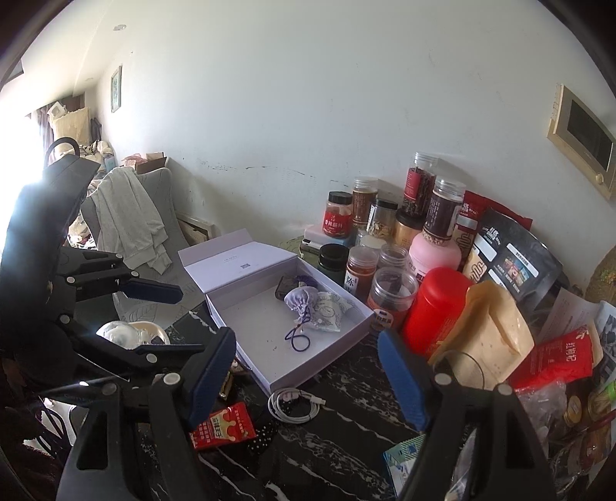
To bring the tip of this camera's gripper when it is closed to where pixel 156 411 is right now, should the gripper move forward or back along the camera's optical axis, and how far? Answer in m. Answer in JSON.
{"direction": "back", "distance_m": 0.080}

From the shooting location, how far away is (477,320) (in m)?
0.278

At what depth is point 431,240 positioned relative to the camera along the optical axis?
15.34 inches

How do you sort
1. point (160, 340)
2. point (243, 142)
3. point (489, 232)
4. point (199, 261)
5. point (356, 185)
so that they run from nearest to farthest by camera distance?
point (160, 340) < point (489, 232) < point (356, 185) < point (199, 261) < point (243, 142)

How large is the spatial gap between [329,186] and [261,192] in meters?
0.251

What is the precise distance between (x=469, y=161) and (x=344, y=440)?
56.4cm

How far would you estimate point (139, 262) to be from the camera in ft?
2.563

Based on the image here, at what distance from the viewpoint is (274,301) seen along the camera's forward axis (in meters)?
0.484

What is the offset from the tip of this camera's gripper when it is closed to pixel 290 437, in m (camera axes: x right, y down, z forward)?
(-0.027, 0.207, 0.132)

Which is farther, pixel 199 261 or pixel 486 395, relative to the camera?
pixel 199 261

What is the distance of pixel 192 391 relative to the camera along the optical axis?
0.064 meters

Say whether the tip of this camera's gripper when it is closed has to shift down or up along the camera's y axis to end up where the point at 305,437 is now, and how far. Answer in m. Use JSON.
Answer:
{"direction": "down", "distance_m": 0.208}

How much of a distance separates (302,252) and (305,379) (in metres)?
0.373

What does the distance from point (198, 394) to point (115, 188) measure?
0.999 m

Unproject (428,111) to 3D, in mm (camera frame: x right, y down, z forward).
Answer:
(257, -323, 383)

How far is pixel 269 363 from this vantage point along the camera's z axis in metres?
0.362

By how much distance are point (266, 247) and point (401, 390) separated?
56.1cm

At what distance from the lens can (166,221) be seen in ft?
2.948

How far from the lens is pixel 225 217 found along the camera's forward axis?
90.2cm

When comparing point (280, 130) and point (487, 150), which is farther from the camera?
point (280, 130)

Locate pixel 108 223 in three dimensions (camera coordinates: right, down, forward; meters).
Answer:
(-0.767, -0.146, 0.647)

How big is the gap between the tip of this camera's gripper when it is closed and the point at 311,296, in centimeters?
29.2

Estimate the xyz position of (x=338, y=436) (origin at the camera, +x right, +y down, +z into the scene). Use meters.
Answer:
(0.042, 0.246, 0.265)

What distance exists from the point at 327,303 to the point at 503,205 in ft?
1.380

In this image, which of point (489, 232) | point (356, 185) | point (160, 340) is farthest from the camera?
point (356, 185)

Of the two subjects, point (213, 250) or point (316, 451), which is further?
point (213, 250)

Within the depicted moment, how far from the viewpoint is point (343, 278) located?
509 millimetres
